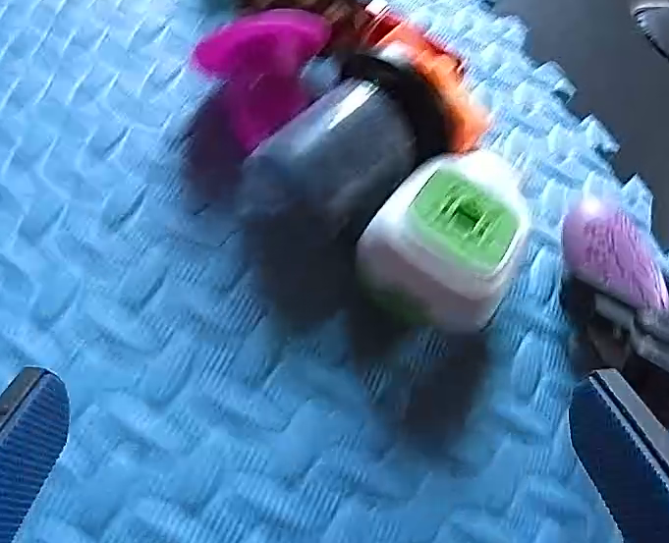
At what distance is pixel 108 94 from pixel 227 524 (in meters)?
0.18

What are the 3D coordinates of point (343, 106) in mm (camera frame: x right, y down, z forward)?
(3, -58, 207)

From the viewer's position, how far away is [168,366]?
0.19 meters

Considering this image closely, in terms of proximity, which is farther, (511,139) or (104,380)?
(511,139)

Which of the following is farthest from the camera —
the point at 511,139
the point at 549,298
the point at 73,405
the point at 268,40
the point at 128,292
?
the point at 511,139

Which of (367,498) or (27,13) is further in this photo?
(27,13)

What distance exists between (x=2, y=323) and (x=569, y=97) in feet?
1.06

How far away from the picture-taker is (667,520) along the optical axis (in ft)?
0.24

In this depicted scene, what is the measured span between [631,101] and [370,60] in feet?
0.90

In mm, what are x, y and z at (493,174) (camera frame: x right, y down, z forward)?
(58, -34, 212)

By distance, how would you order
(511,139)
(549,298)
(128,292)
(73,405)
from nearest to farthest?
1. (73,405)
2. (128,292)
3. (549,298)
4. (511,139)

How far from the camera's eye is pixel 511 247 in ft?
0.64

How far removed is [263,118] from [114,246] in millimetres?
77

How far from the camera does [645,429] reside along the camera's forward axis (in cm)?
8.8

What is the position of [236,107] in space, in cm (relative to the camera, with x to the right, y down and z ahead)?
(-3.9, -6.5, 23.3)

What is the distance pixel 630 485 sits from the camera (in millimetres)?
88

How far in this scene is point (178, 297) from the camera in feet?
0.67

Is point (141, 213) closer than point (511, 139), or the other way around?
point (141, 213)

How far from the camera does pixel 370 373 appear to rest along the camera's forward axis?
207 millimetres

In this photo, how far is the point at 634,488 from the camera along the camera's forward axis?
8.6cm

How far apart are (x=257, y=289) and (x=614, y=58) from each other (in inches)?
14.52

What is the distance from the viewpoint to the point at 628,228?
22.9 cm

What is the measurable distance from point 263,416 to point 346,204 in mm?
76
